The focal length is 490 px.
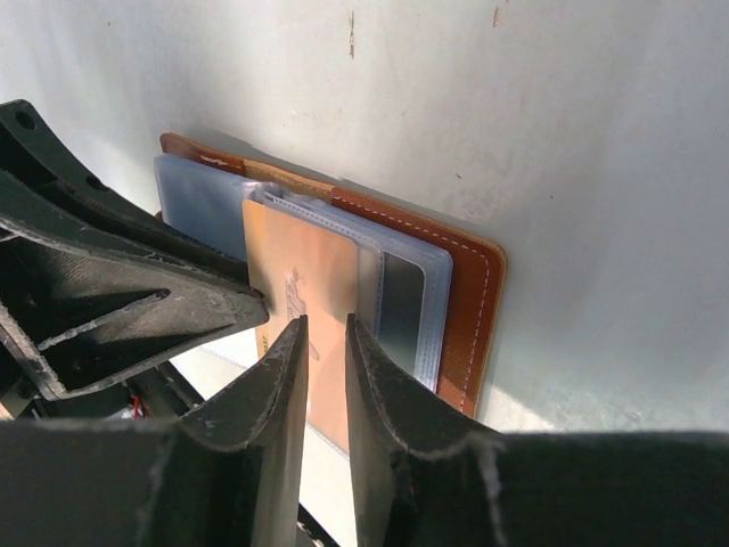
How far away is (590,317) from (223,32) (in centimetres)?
14.0

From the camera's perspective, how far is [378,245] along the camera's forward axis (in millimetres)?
135

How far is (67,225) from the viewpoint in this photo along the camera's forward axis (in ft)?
0.519

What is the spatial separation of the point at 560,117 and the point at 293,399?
7.5 cm

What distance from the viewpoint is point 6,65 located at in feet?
1.162

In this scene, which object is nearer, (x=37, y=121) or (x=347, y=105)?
(x=347, y=105)

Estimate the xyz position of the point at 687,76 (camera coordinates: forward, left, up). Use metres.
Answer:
(0.082, -0.052, 0.032)

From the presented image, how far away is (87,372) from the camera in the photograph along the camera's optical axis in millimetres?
177

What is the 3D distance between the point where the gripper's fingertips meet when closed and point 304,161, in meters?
0.054

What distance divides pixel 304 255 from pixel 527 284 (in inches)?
2.77

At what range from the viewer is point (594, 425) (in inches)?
4.69

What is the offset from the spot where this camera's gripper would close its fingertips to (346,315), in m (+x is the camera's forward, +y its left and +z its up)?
(0.004, -0.006, 0.004)

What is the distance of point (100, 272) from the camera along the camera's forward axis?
0.167m

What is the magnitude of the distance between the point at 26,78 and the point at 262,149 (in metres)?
0.276

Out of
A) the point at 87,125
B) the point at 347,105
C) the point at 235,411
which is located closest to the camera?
the point at 235,411

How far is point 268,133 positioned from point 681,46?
0.383ft

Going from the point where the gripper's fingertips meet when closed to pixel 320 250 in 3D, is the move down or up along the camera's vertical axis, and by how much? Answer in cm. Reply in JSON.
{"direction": "up", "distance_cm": 2.4}

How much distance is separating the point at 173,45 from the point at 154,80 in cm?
2.7

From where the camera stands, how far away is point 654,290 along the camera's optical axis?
98 mm

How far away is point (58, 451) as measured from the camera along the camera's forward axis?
0.101 ft

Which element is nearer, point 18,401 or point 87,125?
point 18,401

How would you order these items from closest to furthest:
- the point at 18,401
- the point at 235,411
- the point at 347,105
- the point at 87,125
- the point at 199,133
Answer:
the point at 235,411, the point at 347,105, the point at 18,401, the point at 199,133, the point at 87,125

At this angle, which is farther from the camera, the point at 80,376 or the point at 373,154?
the point at 80,376

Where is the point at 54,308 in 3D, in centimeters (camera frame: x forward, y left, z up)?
(17.2, 11.4, -1.3)

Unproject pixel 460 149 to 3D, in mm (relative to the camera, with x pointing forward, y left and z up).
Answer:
(116, -22, 29)

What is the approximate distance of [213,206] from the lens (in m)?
0.186

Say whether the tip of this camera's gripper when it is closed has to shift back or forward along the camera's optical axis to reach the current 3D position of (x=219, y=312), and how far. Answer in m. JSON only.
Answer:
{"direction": "forward", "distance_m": 0.029}
